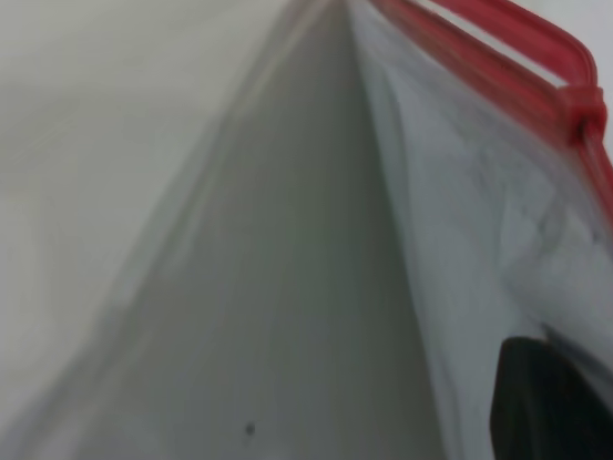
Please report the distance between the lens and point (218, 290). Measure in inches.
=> Close to 9.3 in.
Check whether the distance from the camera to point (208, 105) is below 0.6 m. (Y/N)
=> Y
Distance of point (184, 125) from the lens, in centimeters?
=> The depth is 25.6 cm.
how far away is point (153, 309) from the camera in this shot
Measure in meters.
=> 0.218 m from the camera.
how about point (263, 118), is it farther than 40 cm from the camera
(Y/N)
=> N
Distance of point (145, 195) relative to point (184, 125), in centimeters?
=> Approximately 3.6 cm.
